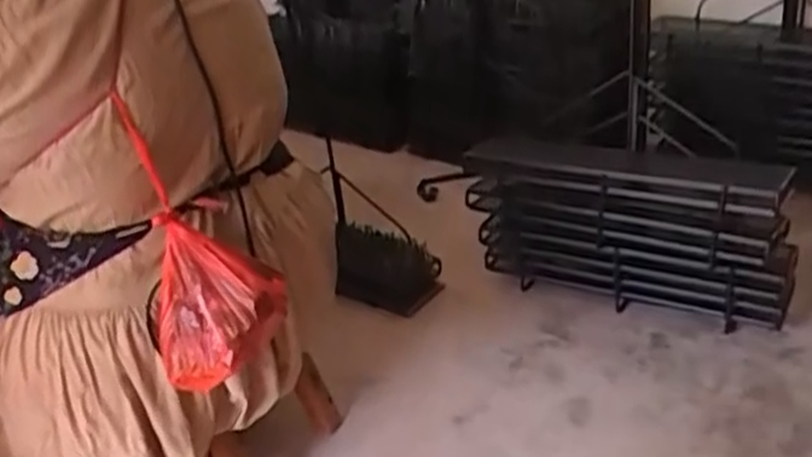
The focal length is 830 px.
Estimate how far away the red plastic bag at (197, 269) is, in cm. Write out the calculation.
Opposite edges: (119, 94), (175, 387)
Actual span: about 36.1 cm
Apparent span = sqrt((175 - 119)^2 + (387 - 94)^2) = 298 px
Depth = focal length * actual span / apparent span = 830 * 36.1 / 298 = 100.5 cm
